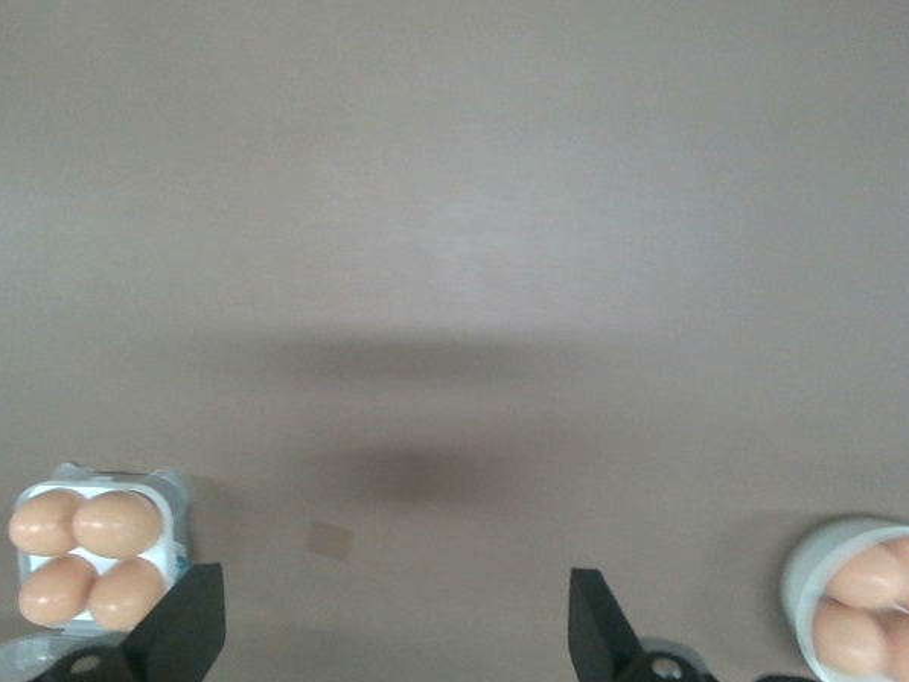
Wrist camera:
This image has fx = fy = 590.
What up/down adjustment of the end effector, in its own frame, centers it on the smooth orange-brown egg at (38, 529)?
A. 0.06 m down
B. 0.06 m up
A
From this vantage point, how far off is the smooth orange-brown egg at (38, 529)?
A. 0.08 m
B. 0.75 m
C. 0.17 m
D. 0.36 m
D
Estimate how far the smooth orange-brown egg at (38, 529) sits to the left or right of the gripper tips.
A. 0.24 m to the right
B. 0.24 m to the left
B
